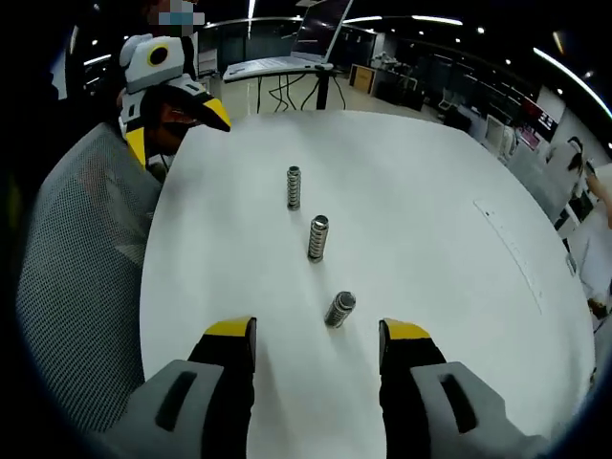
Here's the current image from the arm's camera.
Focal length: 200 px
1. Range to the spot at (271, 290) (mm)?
roughly 187 mm
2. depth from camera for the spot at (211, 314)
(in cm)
roughly 16.3 cm
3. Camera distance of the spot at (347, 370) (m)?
roughly 0.143 m
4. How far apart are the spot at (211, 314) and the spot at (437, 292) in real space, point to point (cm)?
roughly 24.1 cm
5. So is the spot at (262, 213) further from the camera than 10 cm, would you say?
yep
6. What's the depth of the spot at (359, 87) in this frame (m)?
roughly 3.717 m
